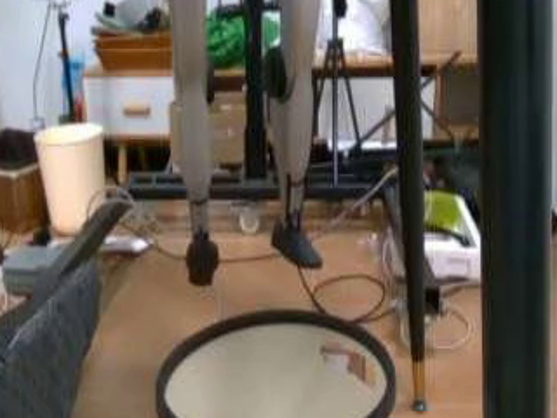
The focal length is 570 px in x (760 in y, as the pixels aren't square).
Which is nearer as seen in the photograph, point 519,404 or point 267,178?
point 519,404

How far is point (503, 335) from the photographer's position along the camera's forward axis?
15.55 inches

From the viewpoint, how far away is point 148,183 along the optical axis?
84.18 inches

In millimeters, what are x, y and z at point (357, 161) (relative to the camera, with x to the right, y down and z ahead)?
(322, -139, 2285)

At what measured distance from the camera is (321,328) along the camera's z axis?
24.39 inches

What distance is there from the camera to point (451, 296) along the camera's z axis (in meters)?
1.625

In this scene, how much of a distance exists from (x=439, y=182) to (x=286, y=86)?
781 millimetres

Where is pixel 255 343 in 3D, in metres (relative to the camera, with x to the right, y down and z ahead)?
(-0.025, 0.113, 0.623)

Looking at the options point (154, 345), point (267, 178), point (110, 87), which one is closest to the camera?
point (154, 345)

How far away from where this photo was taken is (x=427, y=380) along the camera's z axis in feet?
4.249

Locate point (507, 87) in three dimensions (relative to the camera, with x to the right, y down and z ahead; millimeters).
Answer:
(146, -57, 364)

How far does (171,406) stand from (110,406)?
839 mm

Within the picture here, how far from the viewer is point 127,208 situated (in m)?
1.986

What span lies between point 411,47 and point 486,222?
0.695m

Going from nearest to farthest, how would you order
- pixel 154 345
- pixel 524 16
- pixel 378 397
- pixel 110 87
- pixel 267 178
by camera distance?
pixel 524 16, pixel 378 397, pixel 154 345, pixel 267 178, pixel 110 87

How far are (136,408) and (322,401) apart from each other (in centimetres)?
78.2

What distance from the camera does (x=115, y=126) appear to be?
2544mm

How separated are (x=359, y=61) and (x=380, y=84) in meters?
0.191

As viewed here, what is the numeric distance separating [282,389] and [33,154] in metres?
2.080

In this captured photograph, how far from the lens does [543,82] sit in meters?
0.358

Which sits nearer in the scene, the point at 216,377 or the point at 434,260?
the point at 216,377

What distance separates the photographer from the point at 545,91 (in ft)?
1.181

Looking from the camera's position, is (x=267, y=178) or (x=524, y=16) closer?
(x=524, y=16)
